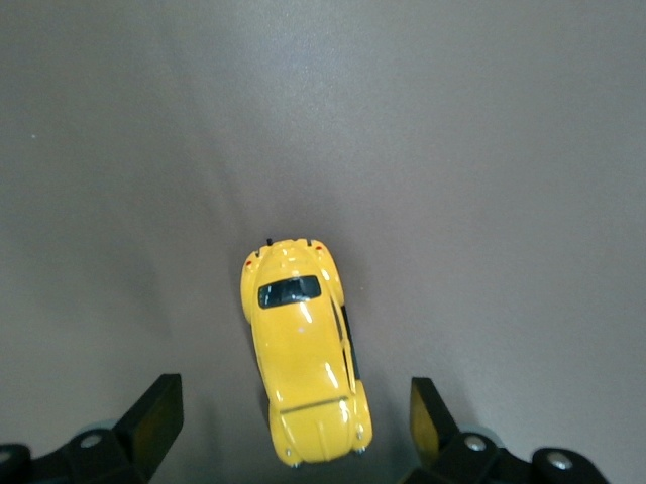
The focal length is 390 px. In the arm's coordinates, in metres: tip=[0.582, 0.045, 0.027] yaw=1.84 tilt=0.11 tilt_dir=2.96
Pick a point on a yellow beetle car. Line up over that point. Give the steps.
Yellow beetle car: pixel (304, 354)
Where the gripper would land: (299, 384)
Error right in the image ≈ 0.002 m
Error up in the image ≈ 0.013 m
Image right, in the arm's axes = (cos(yaw), sin(yaw)) = (cos(1.84), sin(1.84)) = (-0.266, 0.964)
Image up, in the arm's axes = (-sin(yaw), cos(yaw)) = (-0.964, -0.266)
Move = error right · image right + error up · image up = 0.002 · (-0.266, 0.964) + 0.013 · (-0.964, -0.266) = (-0.013, -0.002) m
Goal = tip + move = (0.582, 0.045) + (-0.013, -0.002) = (0.569, 0.043) m
Length of the move = √((-0.013)² + (-0.002)²) = 0.013 m
Lined up before moving (within 0.02 m)? 0.013 < 0.02, so yes
